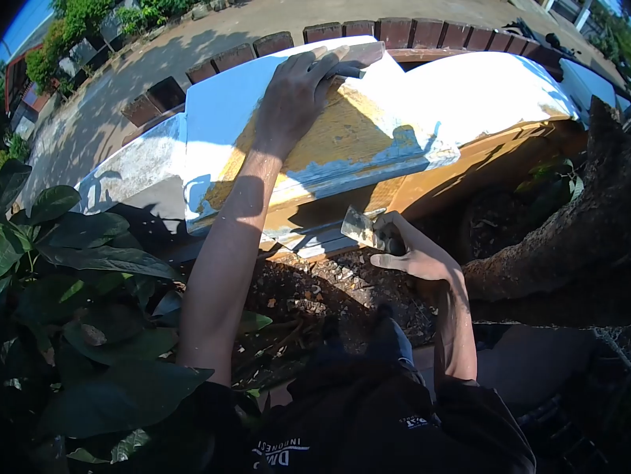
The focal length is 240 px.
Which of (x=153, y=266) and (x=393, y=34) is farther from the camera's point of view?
(x=393, y=34)

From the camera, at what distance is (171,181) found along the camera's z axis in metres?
0.411

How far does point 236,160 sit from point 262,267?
1.326 m

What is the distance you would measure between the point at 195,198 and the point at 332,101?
0.265 m

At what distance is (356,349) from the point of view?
4.291 ft

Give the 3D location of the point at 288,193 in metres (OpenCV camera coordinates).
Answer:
(-0.042, -0.067, 0.370)

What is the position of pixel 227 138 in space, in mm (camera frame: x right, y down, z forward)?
(-139, -153, 339)

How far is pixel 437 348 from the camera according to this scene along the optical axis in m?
0.355

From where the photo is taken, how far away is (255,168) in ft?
0.930

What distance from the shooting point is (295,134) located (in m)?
0.302

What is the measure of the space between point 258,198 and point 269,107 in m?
0.127

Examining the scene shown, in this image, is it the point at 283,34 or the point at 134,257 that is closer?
the point at 134,257

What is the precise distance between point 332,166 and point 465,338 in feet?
1.146

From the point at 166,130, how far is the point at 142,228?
30.6 centimetres

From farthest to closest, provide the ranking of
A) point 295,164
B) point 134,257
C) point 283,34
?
point 283,34 > point 295,164 > point 134,257

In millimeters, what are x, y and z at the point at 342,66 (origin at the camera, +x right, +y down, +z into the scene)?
(33, -211, 247)

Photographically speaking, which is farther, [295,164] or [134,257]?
[295,164]

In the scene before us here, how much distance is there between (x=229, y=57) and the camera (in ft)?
1.634

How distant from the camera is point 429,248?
0.341m

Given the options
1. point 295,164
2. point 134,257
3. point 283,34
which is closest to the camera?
point 134,257

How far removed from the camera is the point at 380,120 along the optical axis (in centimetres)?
33.0

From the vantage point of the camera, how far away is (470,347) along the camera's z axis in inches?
12.34

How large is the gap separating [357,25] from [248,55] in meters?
0.320
